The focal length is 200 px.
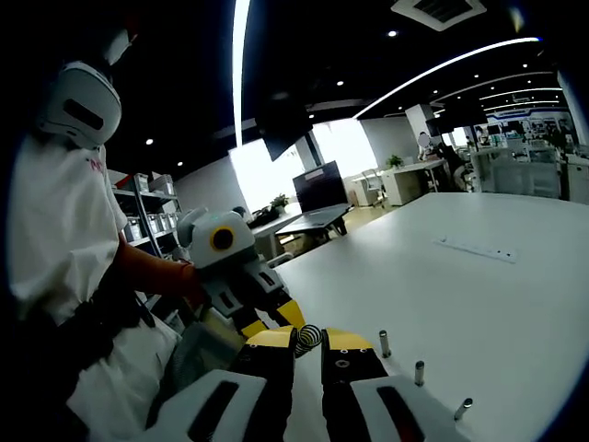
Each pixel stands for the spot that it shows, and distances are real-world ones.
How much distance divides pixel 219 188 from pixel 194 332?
13.451 ft

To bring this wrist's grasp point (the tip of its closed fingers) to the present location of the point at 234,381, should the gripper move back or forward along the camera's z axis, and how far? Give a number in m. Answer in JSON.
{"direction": "back", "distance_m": 0.072}

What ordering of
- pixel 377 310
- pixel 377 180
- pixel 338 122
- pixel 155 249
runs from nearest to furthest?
pixel 377 310
pixel 155 249
pixel 377 180
pixel 338 122

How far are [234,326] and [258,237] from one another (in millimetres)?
2062

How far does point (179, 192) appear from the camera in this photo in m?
3.674

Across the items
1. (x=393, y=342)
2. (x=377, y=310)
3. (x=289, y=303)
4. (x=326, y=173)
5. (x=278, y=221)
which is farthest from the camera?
(x=278, y=221)

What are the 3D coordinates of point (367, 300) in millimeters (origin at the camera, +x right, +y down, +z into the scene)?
(147, 147, 411)

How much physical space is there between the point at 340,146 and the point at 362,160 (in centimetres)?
68.5

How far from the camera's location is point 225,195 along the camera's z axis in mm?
3892

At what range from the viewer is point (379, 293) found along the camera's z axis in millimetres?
418

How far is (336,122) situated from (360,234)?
4.673 m

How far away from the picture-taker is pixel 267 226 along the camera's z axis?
7.854ft

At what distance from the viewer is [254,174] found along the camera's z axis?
4032 mm

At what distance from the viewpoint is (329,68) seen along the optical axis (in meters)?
2.414

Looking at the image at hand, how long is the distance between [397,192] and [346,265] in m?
3.501

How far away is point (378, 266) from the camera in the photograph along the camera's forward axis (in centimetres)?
53.1

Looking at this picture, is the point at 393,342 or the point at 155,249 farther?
the point at 155,249

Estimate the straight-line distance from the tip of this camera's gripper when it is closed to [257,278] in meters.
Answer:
0.091

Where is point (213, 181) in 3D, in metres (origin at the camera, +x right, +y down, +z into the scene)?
(-1.952, -1.170, 3.820)

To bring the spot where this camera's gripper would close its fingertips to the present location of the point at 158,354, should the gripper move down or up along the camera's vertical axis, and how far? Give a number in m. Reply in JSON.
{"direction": "down", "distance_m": 0.093}

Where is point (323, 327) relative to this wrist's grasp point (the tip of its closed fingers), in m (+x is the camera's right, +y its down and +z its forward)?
(0.040, 0.133, 0.258)

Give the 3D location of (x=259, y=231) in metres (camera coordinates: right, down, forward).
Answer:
(-0.488, -0.046, 2.187)

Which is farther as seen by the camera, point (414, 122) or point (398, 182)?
point (414, 122)

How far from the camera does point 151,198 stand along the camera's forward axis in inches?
75.68

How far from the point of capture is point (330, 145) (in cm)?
446.0

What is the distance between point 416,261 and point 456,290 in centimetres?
17.1

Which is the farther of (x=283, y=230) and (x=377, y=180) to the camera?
(x=377, y=180)
